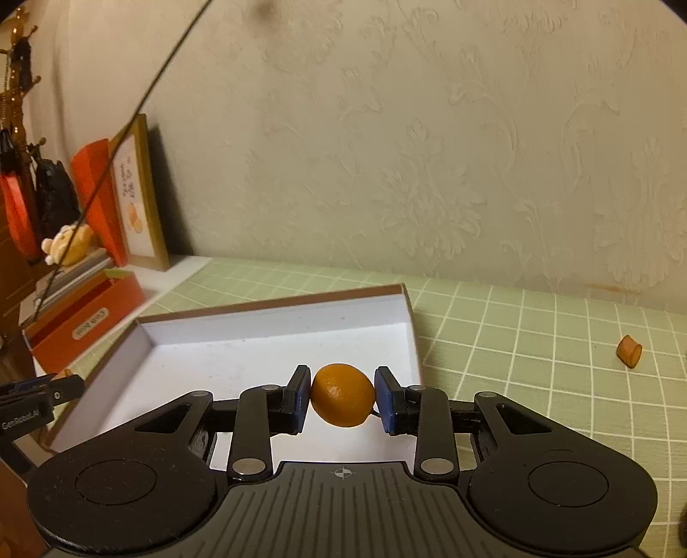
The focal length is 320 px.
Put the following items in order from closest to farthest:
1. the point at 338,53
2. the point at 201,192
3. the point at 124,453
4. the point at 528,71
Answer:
the point at 124,453, the point at 528,71, the point at 338,53, the point at 201,192

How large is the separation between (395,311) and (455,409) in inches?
8.40

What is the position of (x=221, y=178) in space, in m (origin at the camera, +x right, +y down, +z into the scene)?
(-0.213, -0.203, 0.504)

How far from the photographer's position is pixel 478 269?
361 millimetres

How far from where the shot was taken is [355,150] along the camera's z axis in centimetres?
36.3

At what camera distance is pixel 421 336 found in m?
0.294

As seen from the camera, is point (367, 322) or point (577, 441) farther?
point (367, 322)

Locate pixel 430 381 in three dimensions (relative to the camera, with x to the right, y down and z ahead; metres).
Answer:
(0.069, 0.069, 0.245)

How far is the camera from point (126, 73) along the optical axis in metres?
0.481

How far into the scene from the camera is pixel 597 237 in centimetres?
26.1

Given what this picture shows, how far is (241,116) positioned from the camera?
16.34 inches

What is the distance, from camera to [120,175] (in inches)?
23.82

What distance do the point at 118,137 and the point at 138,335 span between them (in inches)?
21.45

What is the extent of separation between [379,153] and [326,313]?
0.647 ft

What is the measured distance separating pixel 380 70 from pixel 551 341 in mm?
328

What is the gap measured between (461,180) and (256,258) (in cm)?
38.4

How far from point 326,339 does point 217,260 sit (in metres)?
0.347

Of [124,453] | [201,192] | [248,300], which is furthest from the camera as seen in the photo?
[201,192]

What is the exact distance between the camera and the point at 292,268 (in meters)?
0.457

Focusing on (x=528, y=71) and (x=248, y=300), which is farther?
(x=248, y=300)

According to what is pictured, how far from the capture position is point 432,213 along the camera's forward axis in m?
0.357

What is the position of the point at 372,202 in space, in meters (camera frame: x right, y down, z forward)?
(0.035, -0.116, 0.391)

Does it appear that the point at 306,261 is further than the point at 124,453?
Yes
